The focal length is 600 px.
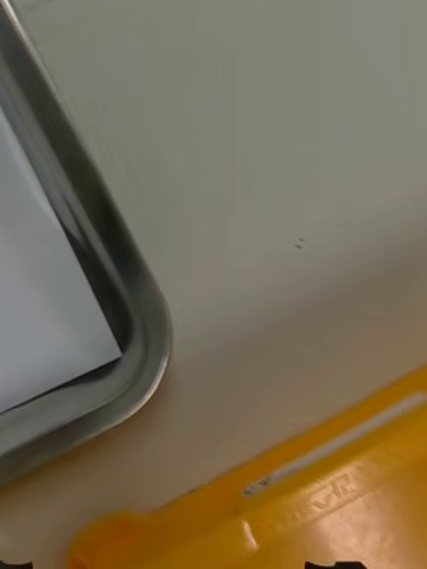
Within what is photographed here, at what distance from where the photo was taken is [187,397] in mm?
276

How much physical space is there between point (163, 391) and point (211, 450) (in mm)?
38

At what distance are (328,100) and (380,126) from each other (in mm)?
28

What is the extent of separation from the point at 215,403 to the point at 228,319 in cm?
4.0

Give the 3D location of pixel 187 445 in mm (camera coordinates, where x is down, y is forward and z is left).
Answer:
(76, 279, 12)

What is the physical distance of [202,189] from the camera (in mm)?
265

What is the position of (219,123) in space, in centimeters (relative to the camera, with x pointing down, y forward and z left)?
(-7.1, 26.3, -0.2)

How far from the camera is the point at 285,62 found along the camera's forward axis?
26.6 centimetres

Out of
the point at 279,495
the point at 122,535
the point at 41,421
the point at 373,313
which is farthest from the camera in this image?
the point at 373,313

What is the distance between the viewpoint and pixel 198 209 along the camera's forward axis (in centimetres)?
26.6

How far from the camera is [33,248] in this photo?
25.0 cm

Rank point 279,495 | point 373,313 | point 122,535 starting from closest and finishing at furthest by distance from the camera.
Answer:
point 279,495 → point 122,535 → point 373,313

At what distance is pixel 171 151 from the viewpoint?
0.855ft

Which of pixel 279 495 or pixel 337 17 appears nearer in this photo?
pixel 279 495

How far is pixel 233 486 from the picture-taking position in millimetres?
266

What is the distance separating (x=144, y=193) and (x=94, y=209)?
0.124ft

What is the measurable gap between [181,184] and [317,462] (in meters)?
0.128

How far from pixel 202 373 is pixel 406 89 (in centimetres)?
16.0

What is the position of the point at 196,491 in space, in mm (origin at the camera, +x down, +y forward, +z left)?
(98, 280, 8)

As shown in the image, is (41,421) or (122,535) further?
(122,535)

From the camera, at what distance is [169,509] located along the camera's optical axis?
0.898 feet

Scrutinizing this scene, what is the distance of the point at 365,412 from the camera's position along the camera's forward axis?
0.923ft
